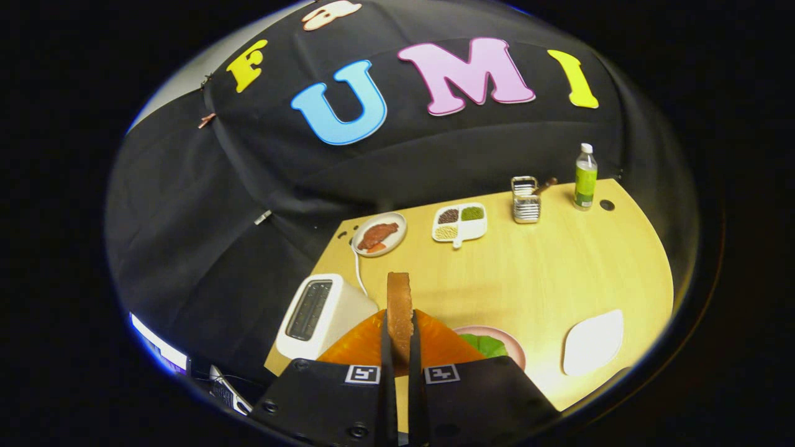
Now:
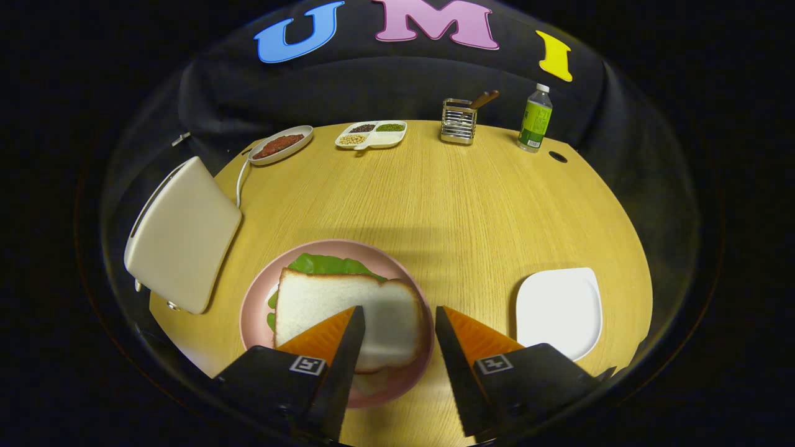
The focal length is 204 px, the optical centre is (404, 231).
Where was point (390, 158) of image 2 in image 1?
[481, 249]
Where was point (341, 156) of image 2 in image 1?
[441, 249]
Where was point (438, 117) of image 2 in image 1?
[505, 189]
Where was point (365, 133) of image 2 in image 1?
[454, 224]
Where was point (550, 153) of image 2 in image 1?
[600, 202]
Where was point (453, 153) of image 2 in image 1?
[526, 233]
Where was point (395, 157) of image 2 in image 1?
[485, 247]
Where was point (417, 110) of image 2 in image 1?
[485, 183]
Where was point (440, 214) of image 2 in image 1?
[525, 296]
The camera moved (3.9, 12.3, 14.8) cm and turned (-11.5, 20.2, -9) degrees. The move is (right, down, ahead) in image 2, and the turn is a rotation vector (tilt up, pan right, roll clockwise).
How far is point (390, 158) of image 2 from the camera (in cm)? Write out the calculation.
In image 1: (481, 249)
Lens distortion: too large to triangulate
Depth ≈ 36.2 cm
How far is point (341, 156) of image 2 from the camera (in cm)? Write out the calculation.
In image 1: (441, 249)
Lens distortion: too large to triangulate
Depth ≈ 38.3 cm
